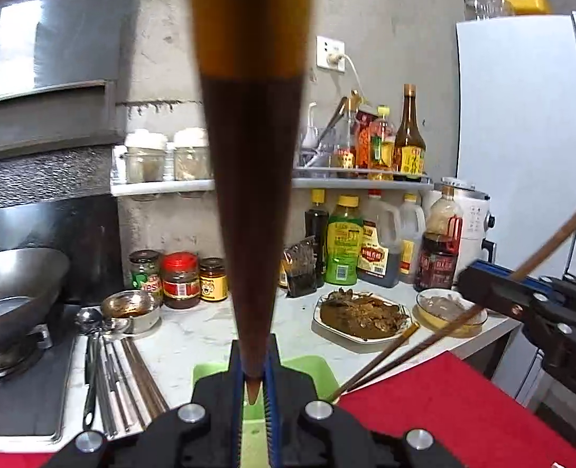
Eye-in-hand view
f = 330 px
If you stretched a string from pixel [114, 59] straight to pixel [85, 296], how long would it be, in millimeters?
532 millimeters
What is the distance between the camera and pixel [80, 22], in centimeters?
44.8 centimeters
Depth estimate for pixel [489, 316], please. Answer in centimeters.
72.8 centimeters
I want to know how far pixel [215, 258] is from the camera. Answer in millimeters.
765 millimeters
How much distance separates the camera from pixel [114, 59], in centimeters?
50.9 centimeters
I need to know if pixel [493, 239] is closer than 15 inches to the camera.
no
